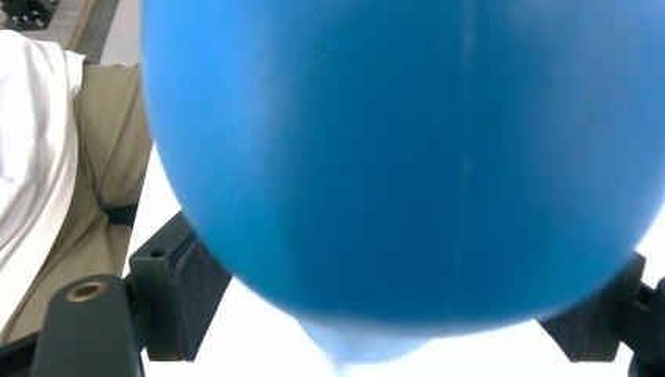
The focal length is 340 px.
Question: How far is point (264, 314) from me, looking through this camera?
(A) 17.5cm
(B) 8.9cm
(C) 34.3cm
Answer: A

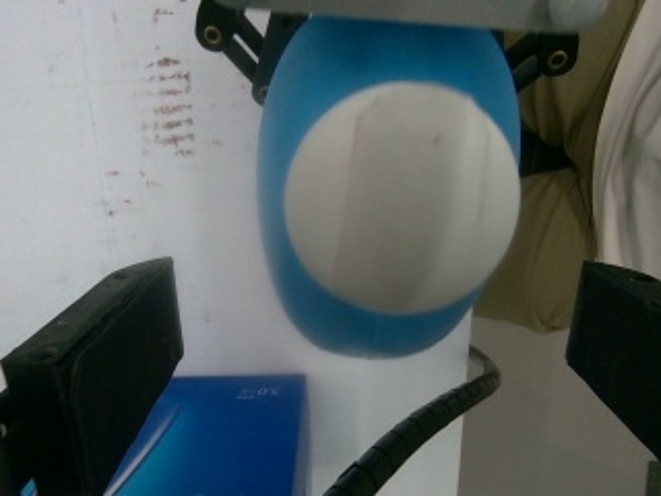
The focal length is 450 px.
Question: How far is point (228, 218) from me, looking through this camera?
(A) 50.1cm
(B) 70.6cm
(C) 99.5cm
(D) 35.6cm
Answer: D

